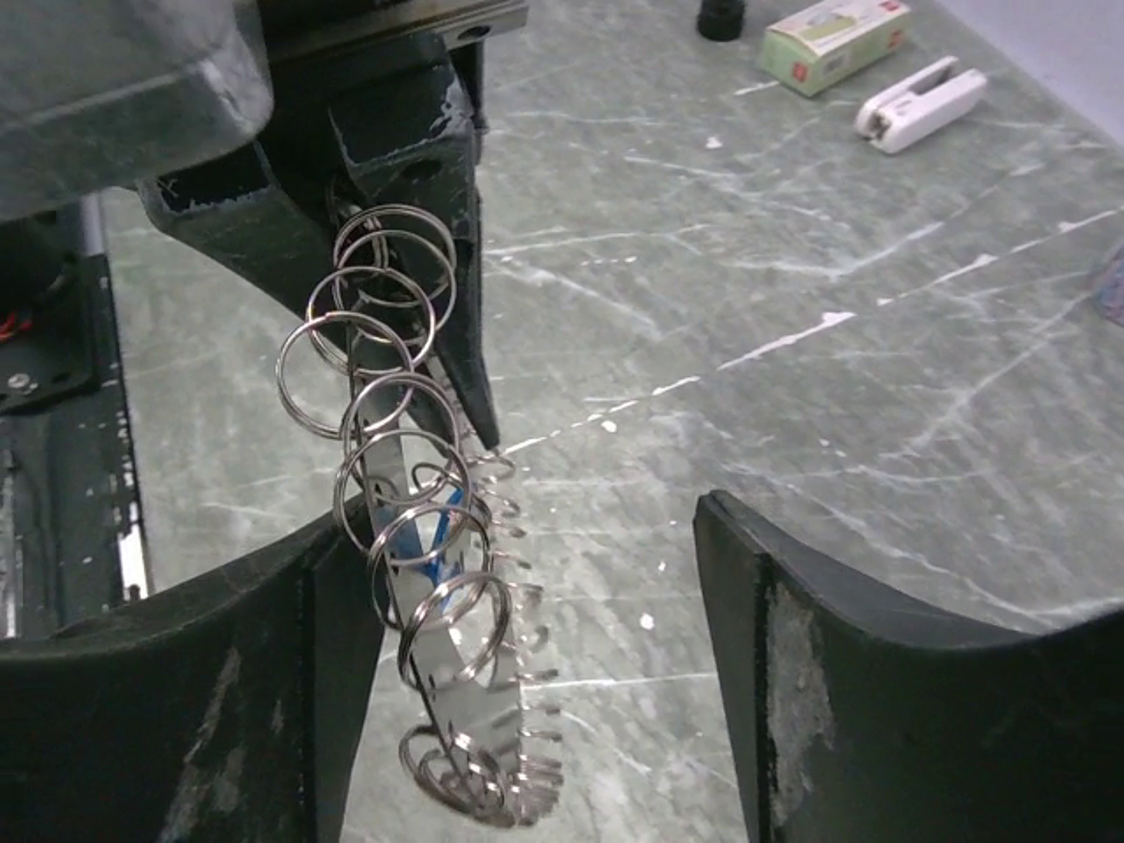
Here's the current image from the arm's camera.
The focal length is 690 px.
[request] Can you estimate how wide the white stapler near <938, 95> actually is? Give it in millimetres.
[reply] roughly 43 millimetres
